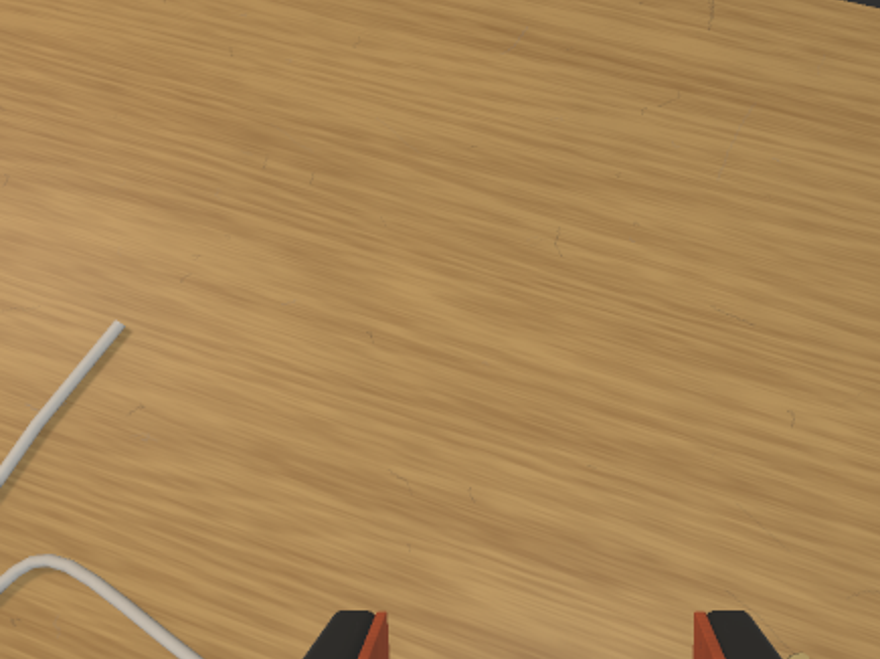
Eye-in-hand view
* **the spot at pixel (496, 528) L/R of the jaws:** Left.
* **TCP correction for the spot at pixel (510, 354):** Left 1.1cm, up 3.6cm.
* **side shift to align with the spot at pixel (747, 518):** Right 7.3cm.
